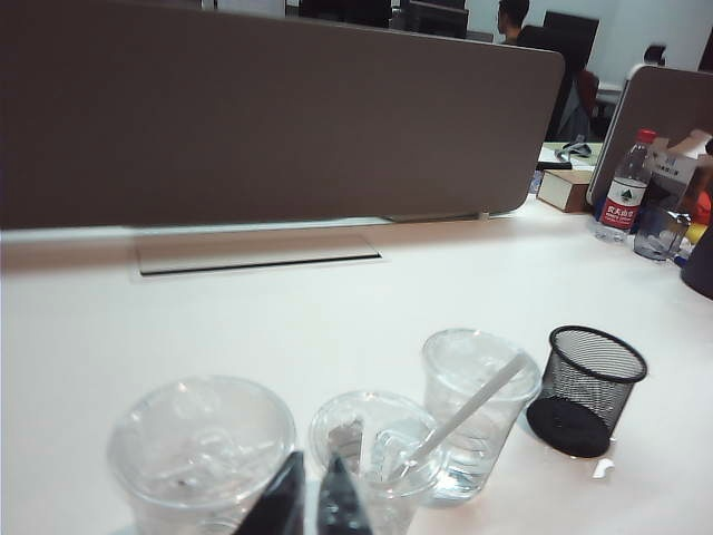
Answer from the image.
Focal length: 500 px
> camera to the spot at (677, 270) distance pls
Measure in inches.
38.9
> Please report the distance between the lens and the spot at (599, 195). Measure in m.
1.182
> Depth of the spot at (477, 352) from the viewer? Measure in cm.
41.9
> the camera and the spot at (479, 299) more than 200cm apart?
no
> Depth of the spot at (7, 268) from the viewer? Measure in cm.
66.8
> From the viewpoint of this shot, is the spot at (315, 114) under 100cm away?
yes
